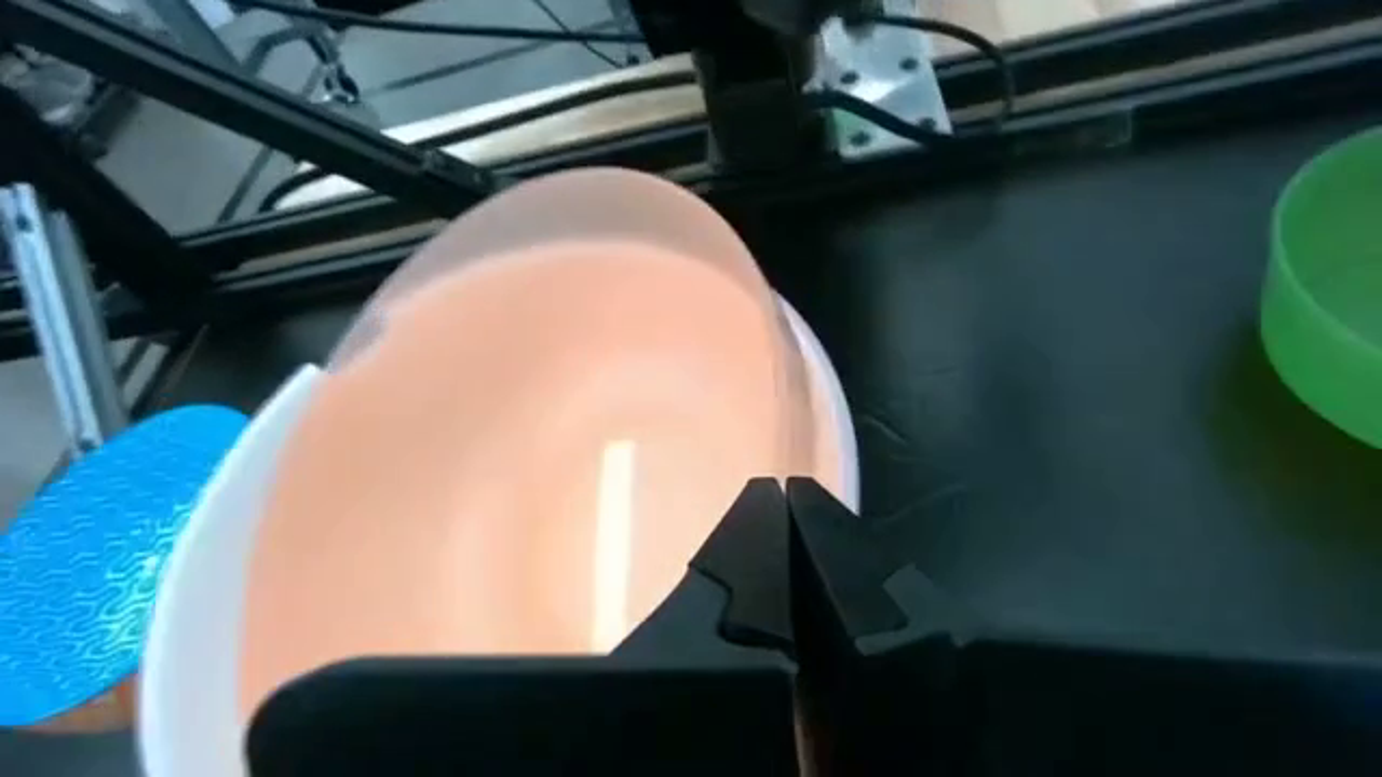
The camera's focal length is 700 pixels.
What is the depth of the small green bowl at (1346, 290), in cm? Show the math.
Real size ≈ 8.7 cm
Opposite edges: (1321, 154), (1321, 415)
Size in the image = 415 − 154 = 261 px
Distance = focal length × real size ÷ size in the image = 700 × 8.7 ÷ 261 = 23.3 cm
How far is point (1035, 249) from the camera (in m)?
0.297
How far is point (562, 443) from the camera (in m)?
0.230
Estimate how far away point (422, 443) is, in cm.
22.1
